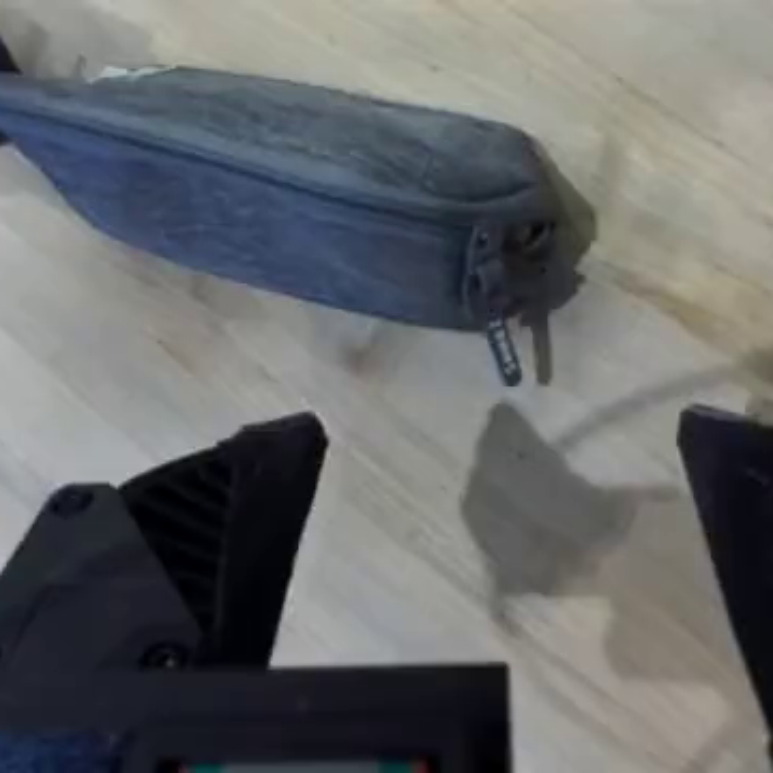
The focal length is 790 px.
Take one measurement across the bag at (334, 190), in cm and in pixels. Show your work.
Actual size ≈ 20.0 cm
Edge pixels: (9, 73), (550, 269)
Size in the image = sqrt((550 - 9)^2 + (269 - 73)^2) = 575 px
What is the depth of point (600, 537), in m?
0.299
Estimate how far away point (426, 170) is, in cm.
24.0
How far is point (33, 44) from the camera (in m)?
0.387
